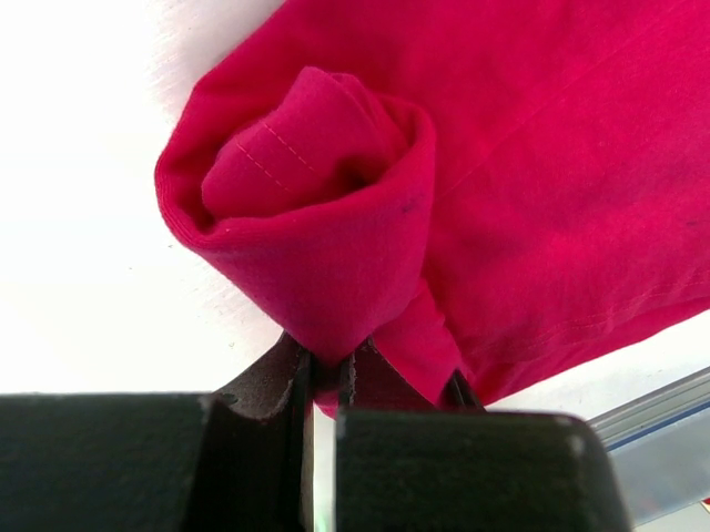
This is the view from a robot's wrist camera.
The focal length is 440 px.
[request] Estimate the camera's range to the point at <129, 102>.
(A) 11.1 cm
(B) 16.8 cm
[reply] A
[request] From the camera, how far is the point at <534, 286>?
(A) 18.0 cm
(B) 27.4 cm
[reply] A
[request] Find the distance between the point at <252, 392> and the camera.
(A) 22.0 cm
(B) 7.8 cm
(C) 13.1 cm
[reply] B
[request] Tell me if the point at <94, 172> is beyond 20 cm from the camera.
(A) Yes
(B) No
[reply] B
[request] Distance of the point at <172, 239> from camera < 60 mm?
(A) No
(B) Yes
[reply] A
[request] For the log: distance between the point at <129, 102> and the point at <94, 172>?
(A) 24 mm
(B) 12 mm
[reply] A
